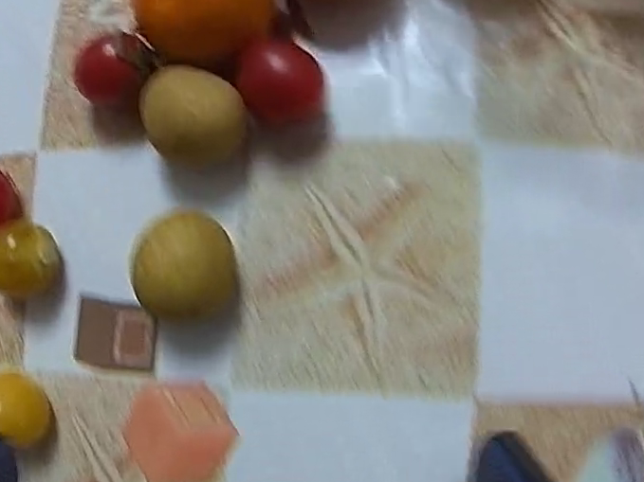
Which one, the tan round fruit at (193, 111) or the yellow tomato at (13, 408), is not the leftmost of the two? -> the tan round fruit
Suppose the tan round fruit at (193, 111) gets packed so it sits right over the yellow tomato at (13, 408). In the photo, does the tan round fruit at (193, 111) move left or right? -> left
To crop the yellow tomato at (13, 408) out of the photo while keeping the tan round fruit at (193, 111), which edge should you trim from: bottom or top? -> bottom
